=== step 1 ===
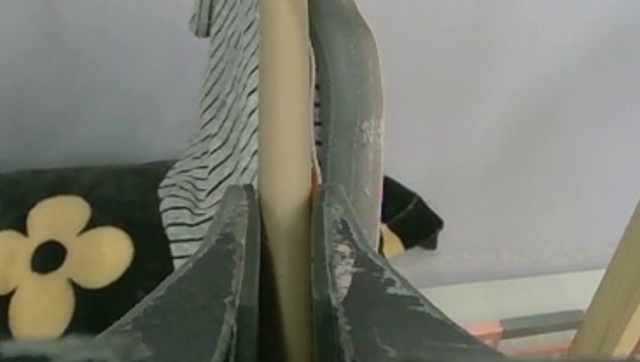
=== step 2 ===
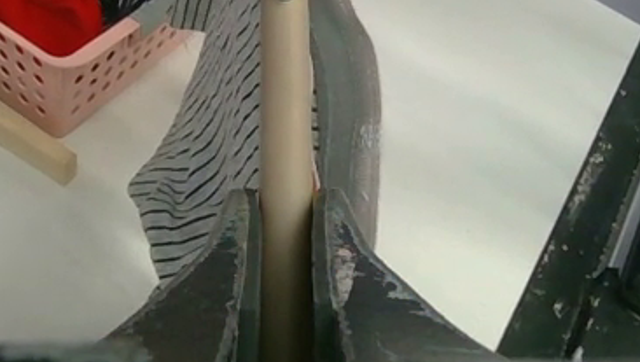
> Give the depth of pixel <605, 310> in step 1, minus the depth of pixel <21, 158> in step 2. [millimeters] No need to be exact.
-131 millimetres
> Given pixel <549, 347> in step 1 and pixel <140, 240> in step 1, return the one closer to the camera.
pixel <140, 240> in step 1
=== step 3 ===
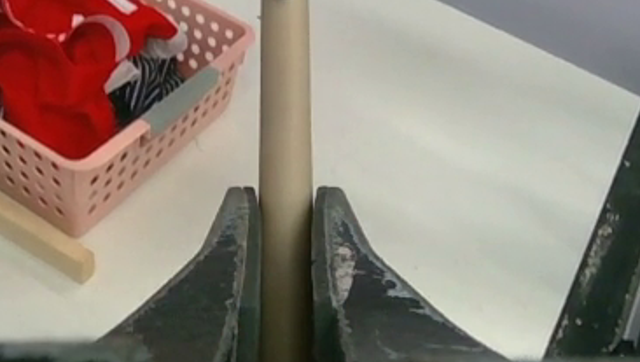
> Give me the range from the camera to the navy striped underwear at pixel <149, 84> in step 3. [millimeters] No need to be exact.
581 millimetres
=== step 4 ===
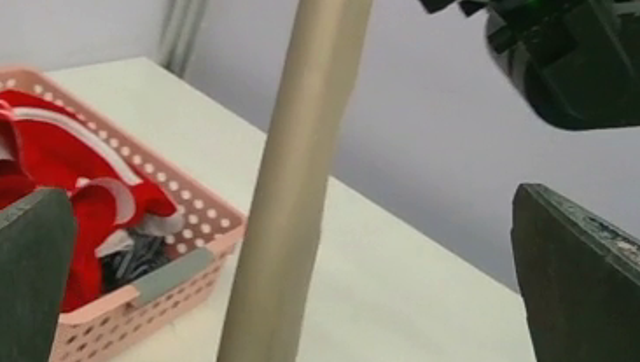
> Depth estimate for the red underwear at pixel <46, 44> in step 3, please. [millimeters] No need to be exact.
516 millimetres
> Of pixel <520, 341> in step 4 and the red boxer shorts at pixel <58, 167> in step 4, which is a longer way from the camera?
pixel <520, 341> in step 4
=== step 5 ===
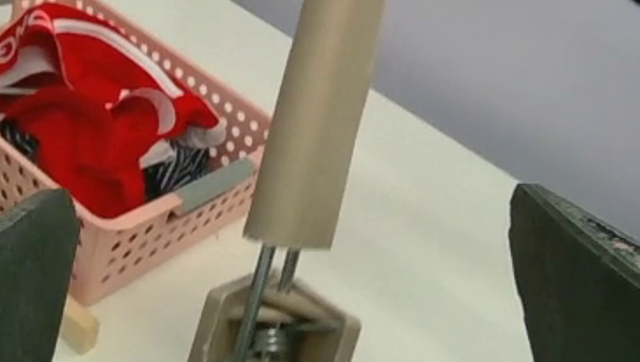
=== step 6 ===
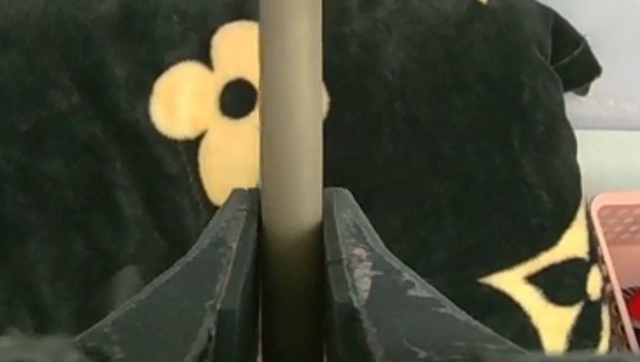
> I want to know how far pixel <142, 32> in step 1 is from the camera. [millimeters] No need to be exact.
561 millimetres
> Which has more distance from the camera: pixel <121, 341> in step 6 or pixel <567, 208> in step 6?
pixel <567, 208> in step 6
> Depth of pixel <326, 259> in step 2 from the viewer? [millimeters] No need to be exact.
105 millimetres
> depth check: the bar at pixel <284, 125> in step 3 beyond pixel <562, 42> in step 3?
nope
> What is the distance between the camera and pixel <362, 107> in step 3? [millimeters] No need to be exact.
691 millimetres
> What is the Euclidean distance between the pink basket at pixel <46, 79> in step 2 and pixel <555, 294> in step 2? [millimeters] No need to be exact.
369 millimetres
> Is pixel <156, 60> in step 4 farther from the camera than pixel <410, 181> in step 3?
yep
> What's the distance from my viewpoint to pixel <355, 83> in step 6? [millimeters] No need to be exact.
449 millimetres
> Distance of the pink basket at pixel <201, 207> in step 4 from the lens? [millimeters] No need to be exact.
649 millimetres
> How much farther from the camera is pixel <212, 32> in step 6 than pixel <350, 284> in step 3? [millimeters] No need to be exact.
343 millimetres
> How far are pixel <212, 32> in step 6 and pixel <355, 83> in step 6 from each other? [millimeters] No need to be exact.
90 millimetres
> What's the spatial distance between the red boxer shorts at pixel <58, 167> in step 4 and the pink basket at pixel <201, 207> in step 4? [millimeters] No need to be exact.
123 millimetres
